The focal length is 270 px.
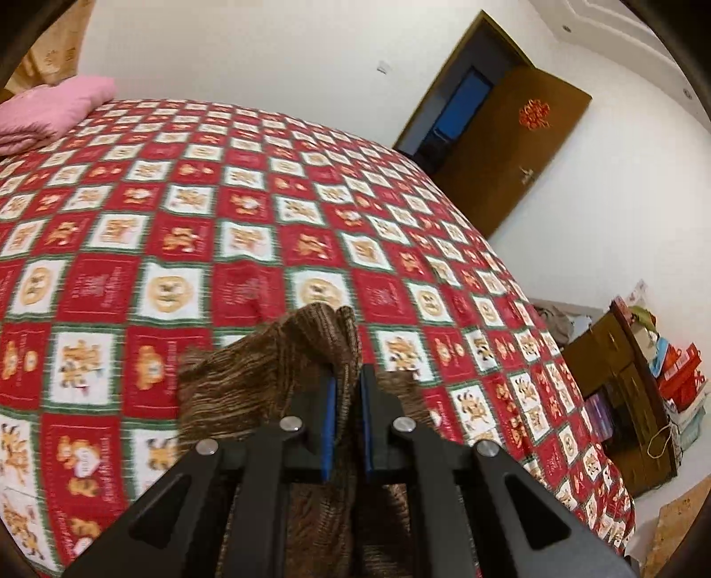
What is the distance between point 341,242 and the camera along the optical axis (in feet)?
1.409

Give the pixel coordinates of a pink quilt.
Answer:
(49,116)

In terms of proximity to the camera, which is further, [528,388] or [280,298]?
[528,388]

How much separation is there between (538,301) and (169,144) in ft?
7.791

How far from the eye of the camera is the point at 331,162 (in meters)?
0.681

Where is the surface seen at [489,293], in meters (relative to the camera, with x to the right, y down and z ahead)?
(0.339, -0.022, 0.581)

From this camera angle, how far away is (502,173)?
6.483 feet

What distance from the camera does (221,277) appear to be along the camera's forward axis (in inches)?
11.95

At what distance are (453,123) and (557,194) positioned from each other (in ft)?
8.217

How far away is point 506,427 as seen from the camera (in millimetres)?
332

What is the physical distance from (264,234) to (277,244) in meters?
0.028

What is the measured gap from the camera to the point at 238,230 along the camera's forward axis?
360 millimetres

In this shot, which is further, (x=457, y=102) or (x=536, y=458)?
(x=457, y=102)

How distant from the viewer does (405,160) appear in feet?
3.461

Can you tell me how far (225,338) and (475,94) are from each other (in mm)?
4501

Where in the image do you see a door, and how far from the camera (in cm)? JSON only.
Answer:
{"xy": [511, 147], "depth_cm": 183.7}

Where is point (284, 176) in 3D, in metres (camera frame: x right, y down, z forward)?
(-0.132, -0.268, 0.521)

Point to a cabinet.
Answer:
(622, 391)

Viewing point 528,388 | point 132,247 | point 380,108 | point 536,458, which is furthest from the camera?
point 380,108

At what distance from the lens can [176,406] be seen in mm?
195
